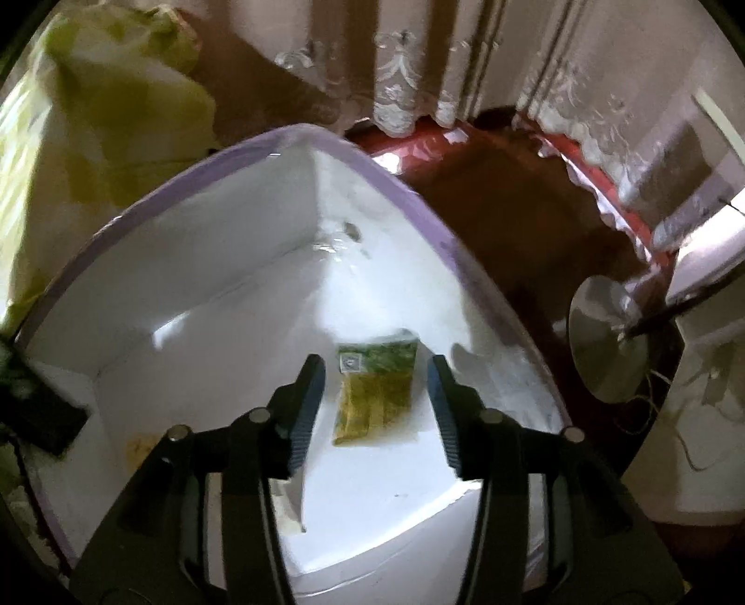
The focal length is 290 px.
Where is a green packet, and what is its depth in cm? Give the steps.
Pixel: (378, 368)
Opposite edges: (341, 386), (410, 389)
Size in the image = √((410 − 341)² + (389 − 386)²) = 69 px
Real size ≈ 4.6 cm
Depth = focal length × real size ÷ size in the image = 290 × 4.6 ÷ 69 = 19.3 cm
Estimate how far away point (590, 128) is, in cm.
75.6
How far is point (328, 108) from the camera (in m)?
0.604
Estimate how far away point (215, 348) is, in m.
0.184
